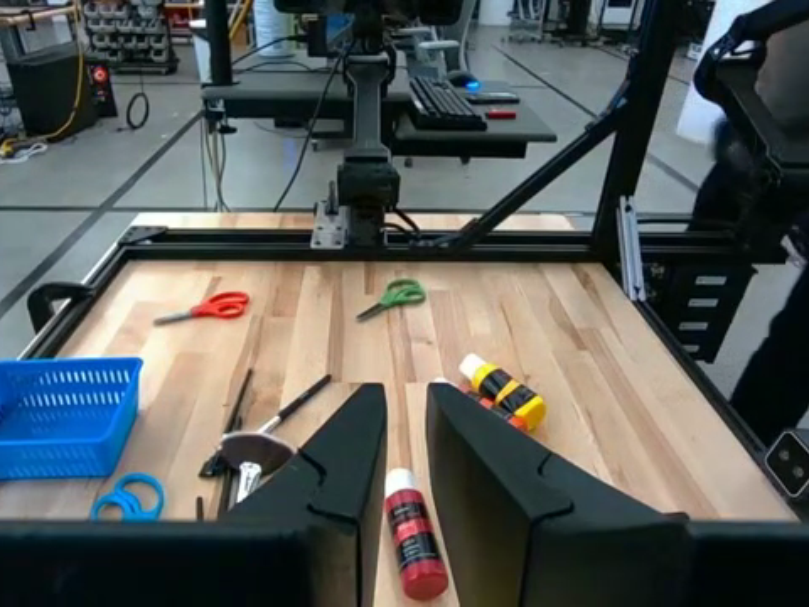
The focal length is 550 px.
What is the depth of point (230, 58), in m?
1.207
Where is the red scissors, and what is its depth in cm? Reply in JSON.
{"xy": [225, 306], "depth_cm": 71.7}
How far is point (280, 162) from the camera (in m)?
3.599
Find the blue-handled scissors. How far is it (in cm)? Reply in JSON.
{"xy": [120, 499], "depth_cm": 45.9}
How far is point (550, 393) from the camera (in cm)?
57.7
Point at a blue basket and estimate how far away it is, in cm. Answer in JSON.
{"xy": [37, 422], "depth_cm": 53.4}
